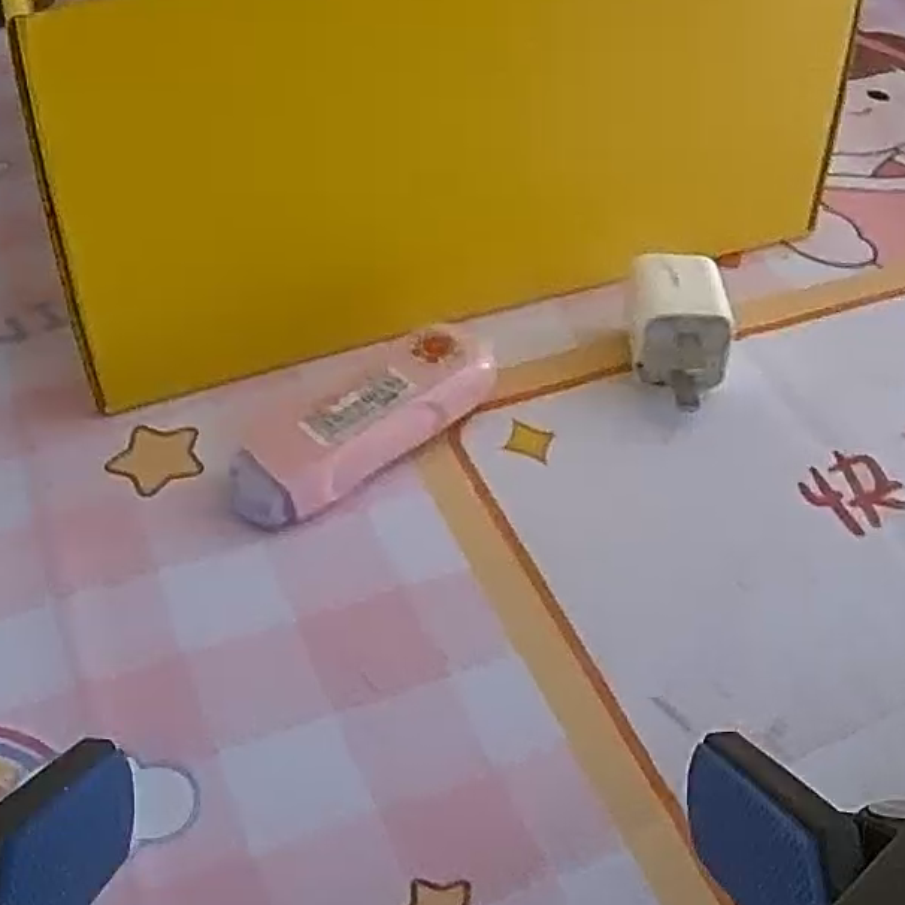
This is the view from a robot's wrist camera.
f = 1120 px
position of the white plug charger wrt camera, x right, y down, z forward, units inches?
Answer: 2.8, -1.6, 11.3
